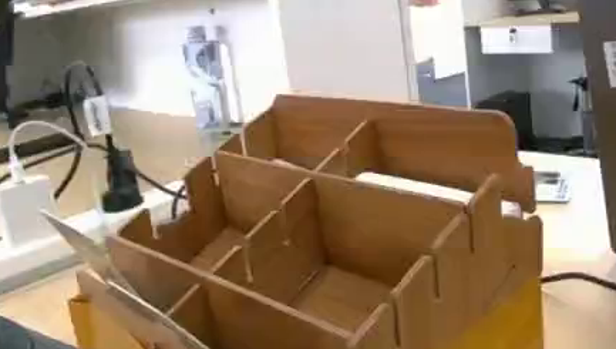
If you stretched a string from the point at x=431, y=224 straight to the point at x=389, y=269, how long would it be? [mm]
41

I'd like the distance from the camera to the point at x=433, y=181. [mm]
308

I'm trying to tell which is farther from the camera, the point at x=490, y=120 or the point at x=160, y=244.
point at x=160, y=244

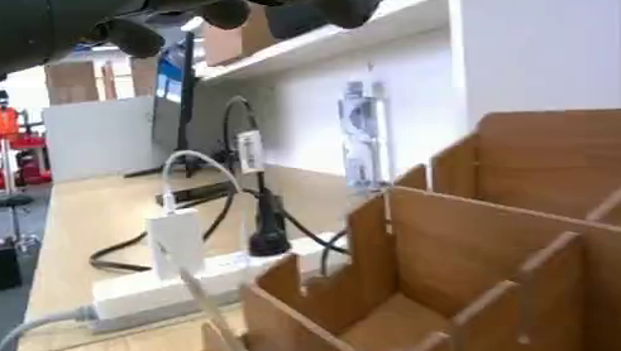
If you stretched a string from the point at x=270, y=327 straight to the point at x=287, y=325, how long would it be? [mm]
16

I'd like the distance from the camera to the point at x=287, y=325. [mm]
180

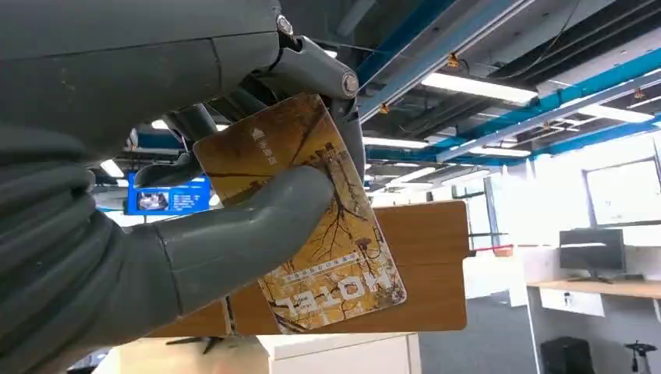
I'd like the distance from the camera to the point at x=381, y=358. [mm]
417

